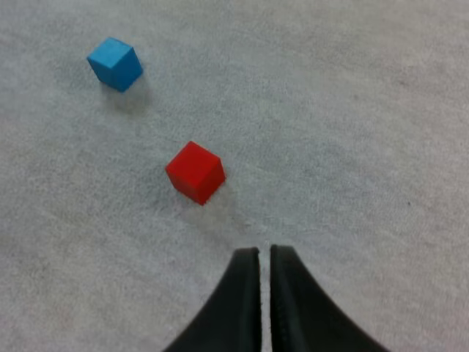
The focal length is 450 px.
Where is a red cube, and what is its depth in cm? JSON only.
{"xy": [196, 172], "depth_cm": 42.1}
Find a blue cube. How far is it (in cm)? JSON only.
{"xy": [114, 64], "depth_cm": 51.2}
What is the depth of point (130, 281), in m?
0.412
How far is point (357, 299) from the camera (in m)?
0.378
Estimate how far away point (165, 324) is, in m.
0.386
